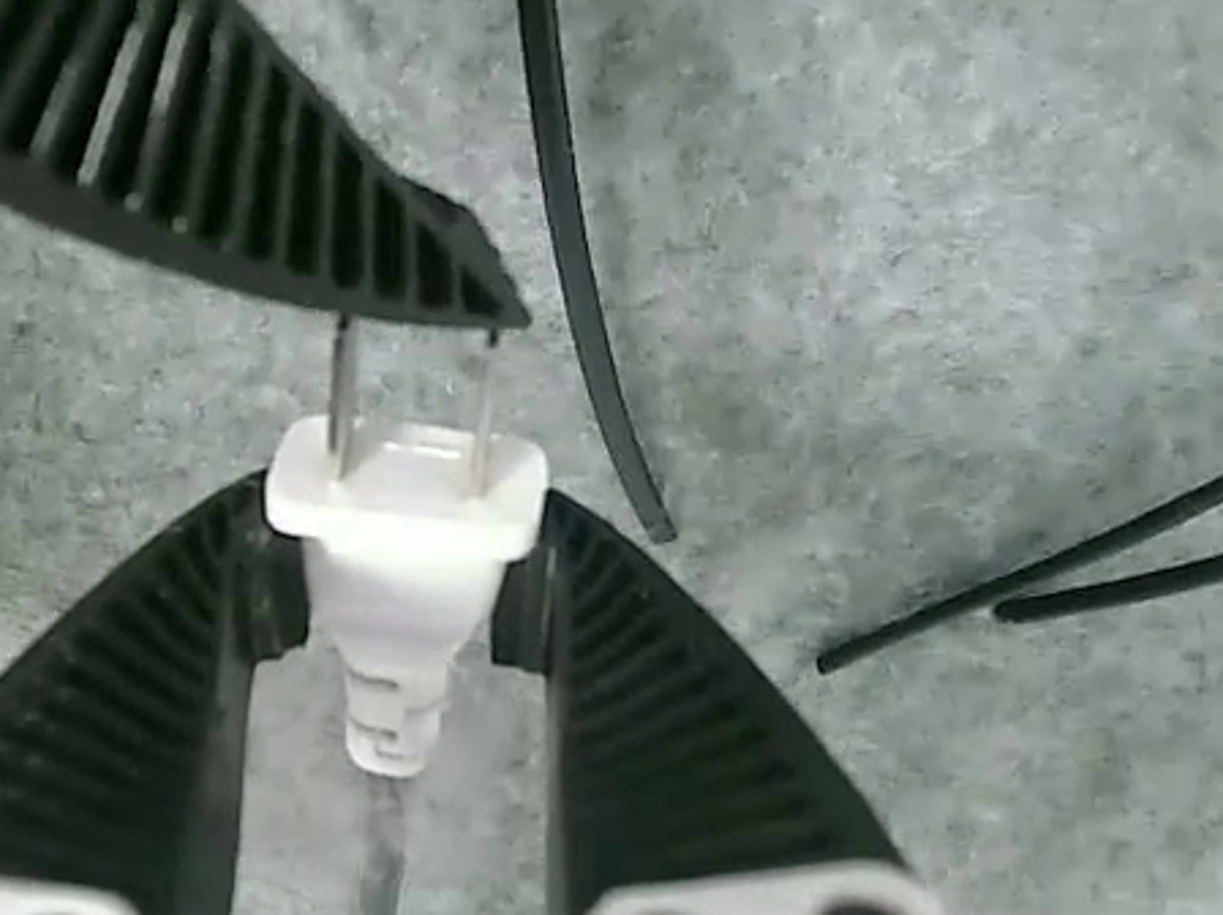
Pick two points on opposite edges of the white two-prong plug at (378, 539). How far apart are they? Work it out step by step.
Physical span: about 2.4 cm
Edges: (267, 484), (494, 596)
Span in pixels = sqrt((494 - 267)^2 + (596 - 484)^2) = 253 px
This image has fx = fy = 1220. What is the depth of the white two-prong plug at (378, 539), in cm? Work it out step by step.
Distance = focal length * physical span / span in pixels = 1220 * 2.4 / 253 = 11.6 cm
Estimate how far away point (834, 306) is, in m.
0.20
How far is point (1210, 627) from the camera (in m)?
0.21
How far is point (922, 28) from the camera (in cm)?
17.3
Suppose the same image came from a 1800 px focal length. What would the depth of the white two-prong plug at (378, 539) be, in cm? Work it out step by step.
Distance = focal length * physical span / span in pixels = 1800 * 2.4 / 253 = 17.1 cm
